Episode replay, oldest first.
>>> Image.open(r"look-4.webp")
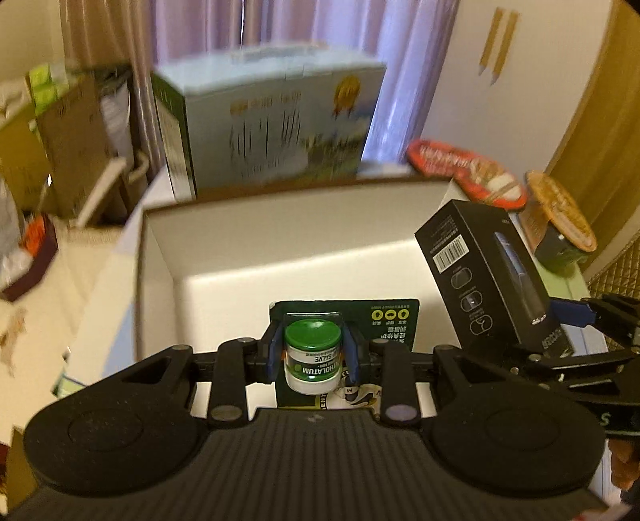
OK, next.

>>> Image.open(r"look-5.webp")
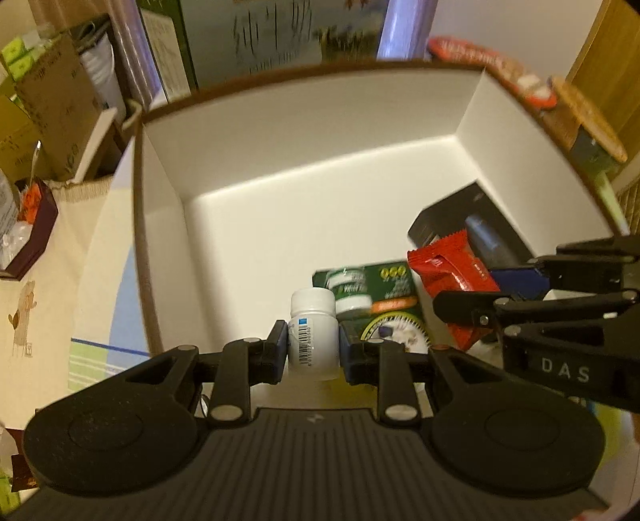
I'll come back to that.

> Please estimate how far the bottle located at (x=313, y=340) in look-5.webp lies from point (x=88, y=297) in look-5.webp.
About 24.5 centimeters.
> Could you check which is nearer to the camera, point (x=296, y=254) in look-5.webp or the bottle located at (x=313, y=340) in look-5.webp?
The bottle located at (x=313, y=340) in look-5.webp is nearer.
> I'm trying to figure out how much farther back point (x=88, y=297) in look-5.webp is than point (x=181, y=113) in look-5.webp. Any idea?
About 4.2 centimeters.
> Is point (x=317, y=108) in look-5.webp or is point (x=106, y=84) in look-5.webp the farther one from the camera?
It would be point (x=106, y=84) in look-5.webp.
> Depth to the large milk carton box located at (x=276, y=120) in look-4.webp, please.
Somewhere near 29.0 centimeters.
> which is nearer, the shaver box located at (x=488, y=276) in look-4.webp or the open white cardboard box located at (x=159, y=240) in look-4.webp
Going with the shaver box.
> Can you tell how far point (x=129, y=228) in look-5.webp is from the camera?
Approximately 26.5 centimeters.
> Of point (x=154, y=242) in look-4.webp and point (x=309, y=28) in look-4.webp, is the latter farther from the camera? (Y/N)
Y.
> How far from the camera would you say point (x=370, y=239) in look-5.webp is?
Around 27.0 centimeters.
